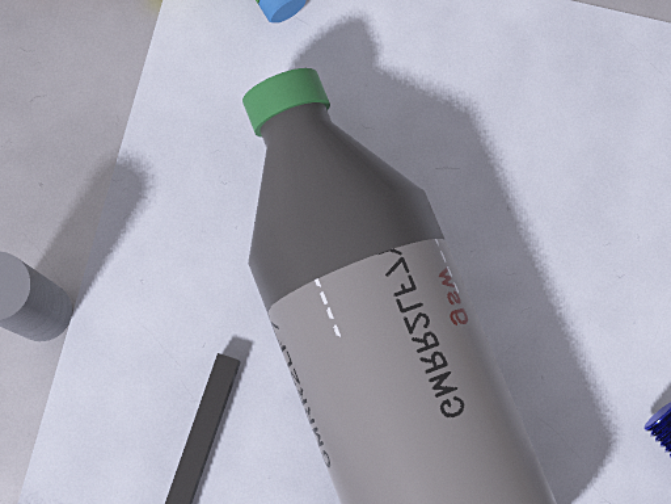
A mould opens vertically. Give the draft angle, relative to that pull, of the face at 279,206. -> roughly 44 degrees
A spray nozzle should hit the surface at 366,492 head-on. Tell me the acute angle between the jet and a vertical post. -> roughly 48 degrees
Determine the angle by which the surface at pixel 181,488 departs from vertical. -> roughly 90 degrees
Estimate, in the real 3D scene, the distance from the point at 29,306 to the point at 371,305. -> roughly 11.7cm
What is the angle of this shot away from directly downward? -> roughly 11 degrees
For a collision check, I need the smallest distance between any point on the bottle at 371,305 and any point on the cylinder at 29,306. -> roughly 7.2cm
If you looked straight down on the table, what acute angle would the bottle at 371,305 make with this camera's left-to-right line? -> roughly 68 degrees
